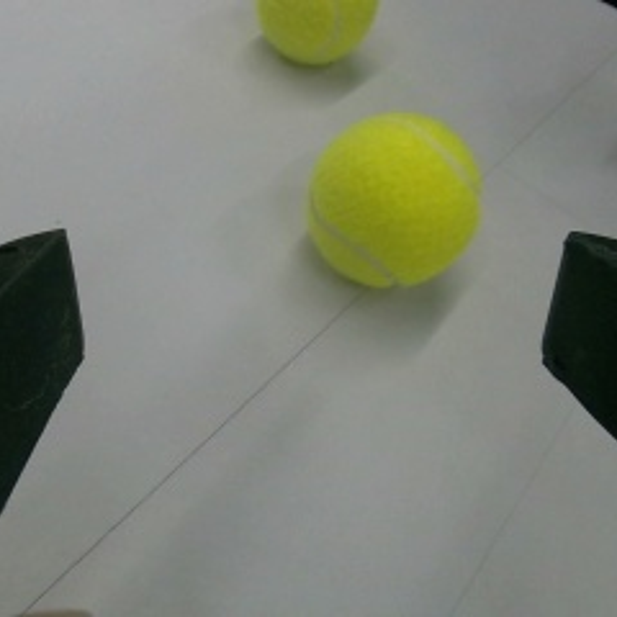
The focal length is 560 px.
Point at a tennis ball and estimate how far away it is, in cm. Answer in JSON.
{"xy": [397, 183], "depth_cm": 18.8}
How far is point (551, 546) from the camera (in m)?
0.186
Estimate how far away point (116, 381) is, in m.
0.192
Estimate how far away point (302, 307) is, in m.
0.223
